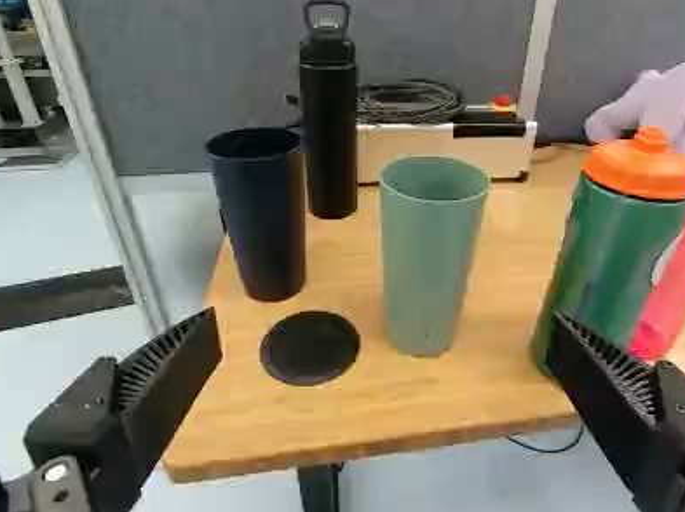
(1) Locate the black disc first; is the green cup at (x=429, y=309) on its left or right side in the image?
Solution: Right.
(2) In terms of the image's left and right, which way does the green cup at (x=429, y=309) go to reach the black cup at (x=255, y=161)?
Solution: Left.
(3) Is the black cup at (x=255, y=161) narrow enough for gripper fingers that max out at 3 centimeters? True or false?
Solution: False.
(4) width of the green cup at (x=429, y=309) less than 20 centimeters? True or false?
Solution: True.
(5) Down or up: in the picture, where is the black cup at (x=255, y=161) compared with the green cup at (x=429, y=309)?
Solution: Up.
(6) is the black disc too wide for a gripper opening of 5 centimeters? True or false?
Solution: True.
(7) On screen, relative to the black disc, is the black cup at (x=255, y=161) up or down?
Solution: Up.
